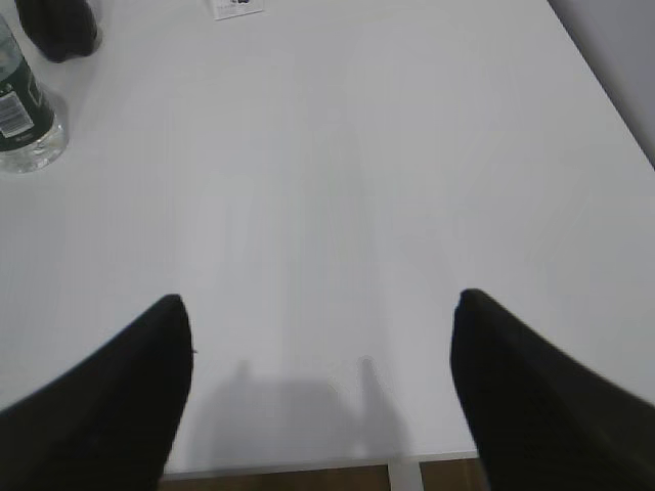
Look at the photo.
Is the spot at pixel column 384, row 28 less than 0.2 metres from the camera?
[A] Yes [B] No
B
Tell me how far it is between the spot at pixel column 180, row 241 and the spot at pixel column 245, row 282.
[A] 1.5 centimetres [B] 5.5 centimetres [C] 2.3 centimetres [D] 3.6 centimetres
B
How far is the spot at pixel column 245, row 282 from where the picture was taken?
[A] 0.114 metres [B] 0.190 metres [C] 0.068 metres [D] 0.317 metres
D
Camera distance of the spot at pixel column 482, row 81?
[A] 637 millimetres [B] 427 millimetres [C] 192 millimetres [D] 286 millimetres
B
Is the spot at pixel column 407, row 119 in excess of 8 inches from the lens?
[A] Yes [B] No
A
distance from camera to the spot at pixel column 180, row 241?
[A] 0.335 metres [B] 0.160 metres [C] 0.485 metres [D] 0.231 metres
A
